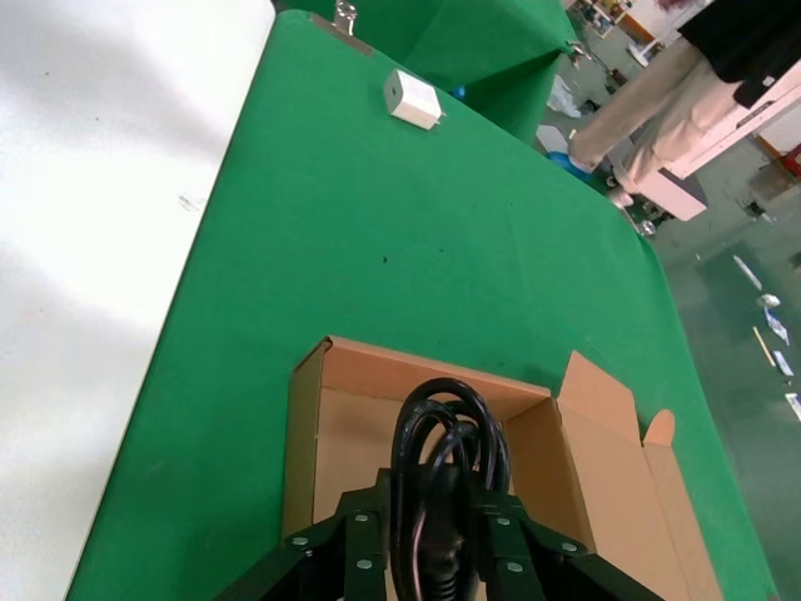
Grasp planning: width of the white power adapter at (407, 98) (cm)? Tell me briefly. Looks like 6.7 cm.
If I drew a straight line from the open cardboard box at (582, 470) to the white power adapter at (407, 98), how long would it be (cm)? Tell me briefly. Around 38.7 cm.
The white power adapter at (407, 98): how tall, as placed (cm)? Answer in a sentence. I'd say 2.9 cm.
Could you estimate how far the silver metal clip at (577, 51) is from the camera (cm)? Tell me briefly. 106.9 cm from the camera.
